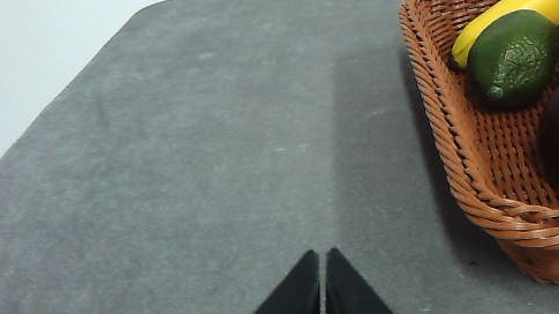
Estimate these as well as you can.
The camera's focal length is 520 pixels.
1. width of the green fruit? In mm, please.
55 mm
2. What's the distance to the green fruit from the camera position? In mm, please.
335 mm
